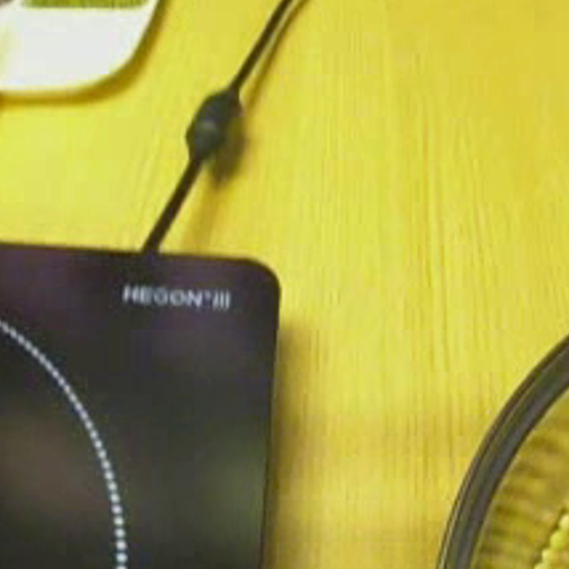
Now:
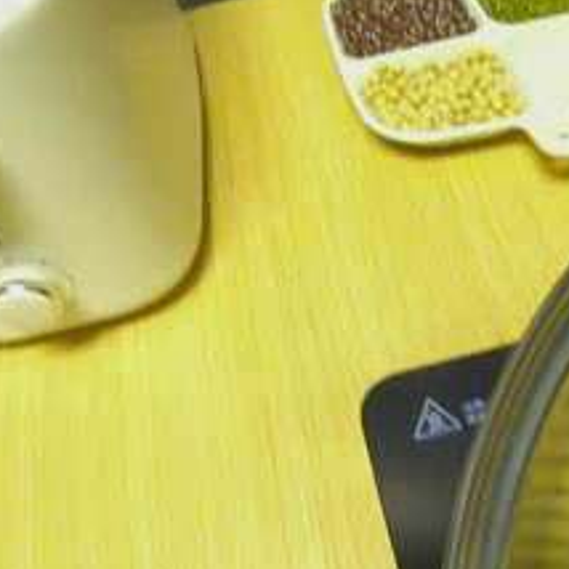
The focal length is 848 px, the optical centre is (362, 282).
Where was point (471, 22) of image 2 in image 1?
[7, 1]
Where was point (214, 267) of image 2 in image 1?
out of view
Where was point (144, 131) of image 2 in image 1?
out of view
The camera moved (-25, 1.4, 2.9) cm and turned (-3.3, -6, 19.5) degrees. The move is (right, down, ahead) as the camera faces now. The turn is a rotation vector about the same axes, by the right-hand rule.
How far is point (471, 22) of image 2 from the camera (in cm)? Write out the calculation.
In image 1: (7, 1)
Lens distortion: too large to triangulate
Estimated depth ≈ 38.9 cm
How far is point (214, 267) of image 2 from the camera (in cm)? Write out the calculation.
In image 1: out of view, so can't triangulate
Estimated depth ≈ 33.8 cm
